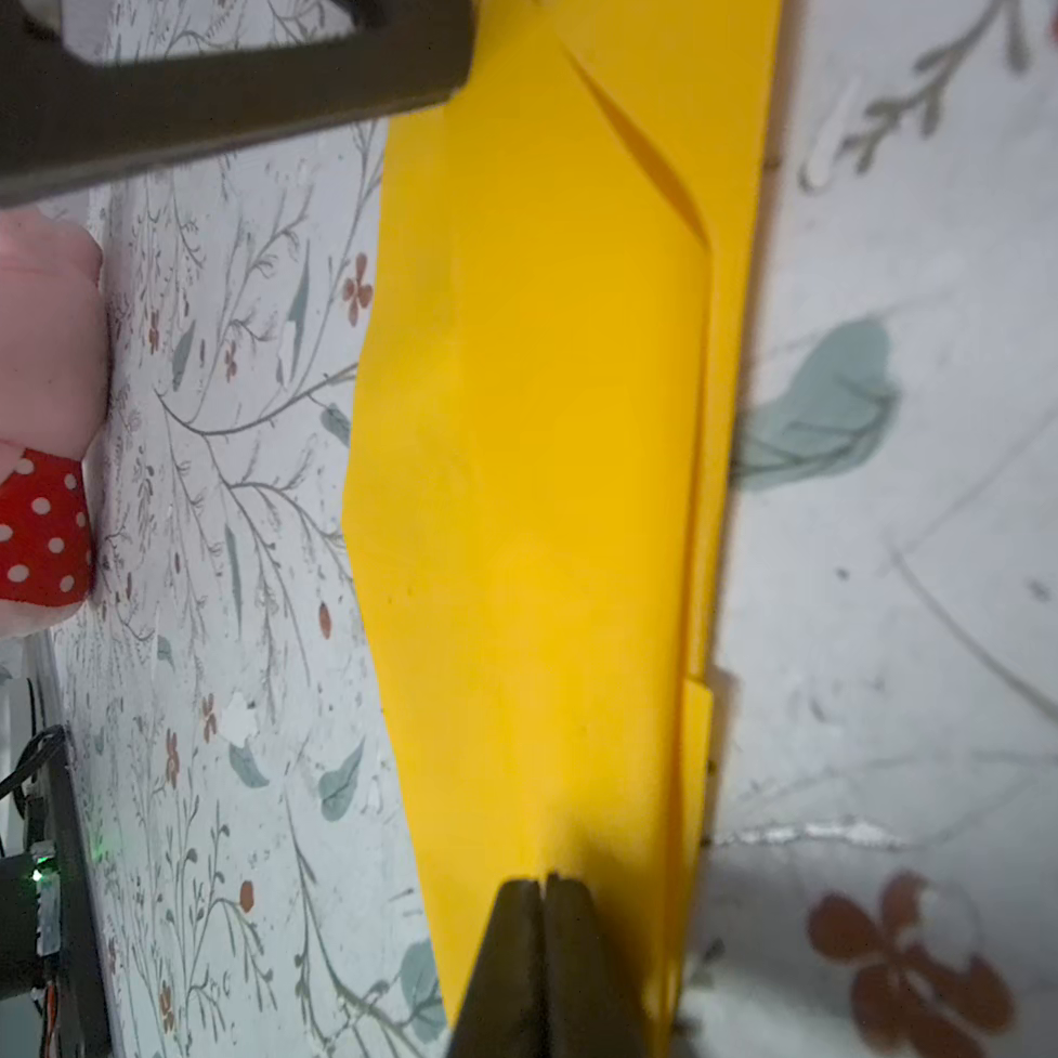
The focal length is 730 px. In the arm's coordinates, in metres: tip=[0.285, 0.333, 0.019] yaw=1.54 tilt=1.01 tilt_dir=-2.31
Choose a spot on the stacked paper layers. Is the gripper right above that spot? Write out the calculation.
Stacked paper layers: at (550, 441)
Going straight down, the gripper lands at: (578, 910)
Gap right in the picture ≈ 0.001 m
Gap up in the picture ≈ 0.060 m
Picture right, in the arm's axes = (cos(yaw), sin(yaw)) = (cos(1.54), sin(1.54)) = (0.031, 1.000)
Picture up, in the arm's axes = (-sin(yaw), cos(yaw)) = (-1.000, 0.031)
Move = gap right * picture right + gap up * picture up = 0.001 * (0.031, 1.000) + 0.060 * (-1.000, 0.031) = (-0.060, 0.003) m
Goal = tip + move = (0.285, 0.333) + (-0.060, 0.003) = (0.225, 0.336) m
Distance to move = sqrt((-0.060)^2 + 0.003^2) = 0.060 m
Lined up (within 0.02 m)? 0.060 >= 0.02, so no
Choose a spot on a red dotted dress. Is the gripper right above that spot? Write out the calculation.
Red dotted dress: at (18, 534)
Going straight down, the gripper lands at: (578, 910)
Gap right in the picture ≈ -0.345 m
Gap up in the picture ≈ 0.070 m
Picture right, in the arm's axes = (cos(yaw), sin(yaw)) = (cos(1.54), sin(1.54)) = (0.031, 1.000)
Picture up, in the arm's axes = (-sin(yaw), cos(yaw)) = (-1.000, 0.031)
Move = gap right * picture right + gap up * picture up = -0.345 * (0.031, 1.000) + 0.070 * (-1.000, 0.031) = (-0.081, -0.343) m
Goal = tip + move = (0.285, 0.333) + (-0.081, -0.343) = (0.204, -0.010) m
Distance to move = sqrt((-0.081)^2 + (-0.343)^2) = 0.352 m
Lined up (within 0.02 m)? 0.352 >= 0.02, so no
